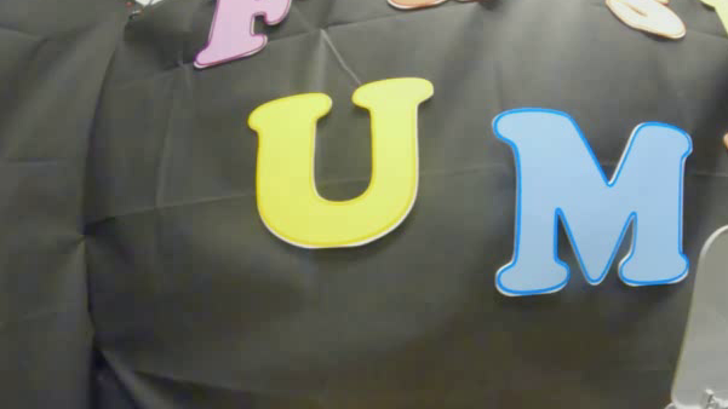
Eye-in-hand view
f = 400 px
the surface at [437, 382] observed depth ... 58 centimeters
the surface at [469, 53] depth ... 68 centimeters
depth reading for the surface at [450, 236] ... 62 centimeters
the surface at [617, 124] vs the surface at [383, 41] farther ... The surface at [383, 41]
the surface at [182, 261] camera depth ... 74 centimeters
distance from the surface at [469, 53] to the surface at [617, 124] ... 31 centimeters
